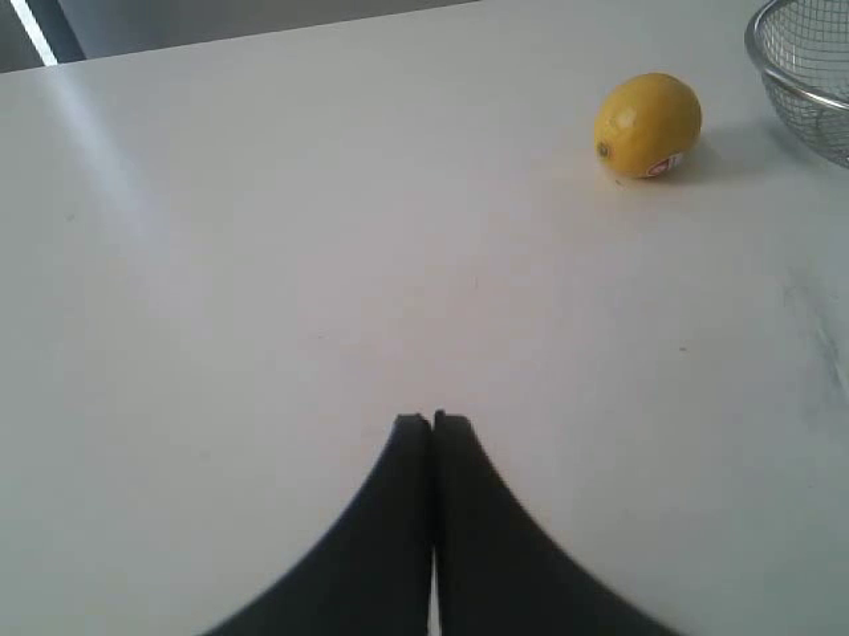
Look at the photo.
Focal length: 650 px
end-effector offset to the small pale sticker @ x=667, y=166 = 14.1 cm right, then 0.4 cm up, then 28.3 cm forward
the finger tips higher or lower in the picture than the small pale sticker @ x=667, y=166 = lower
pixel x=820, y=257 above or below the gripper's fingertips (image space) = above
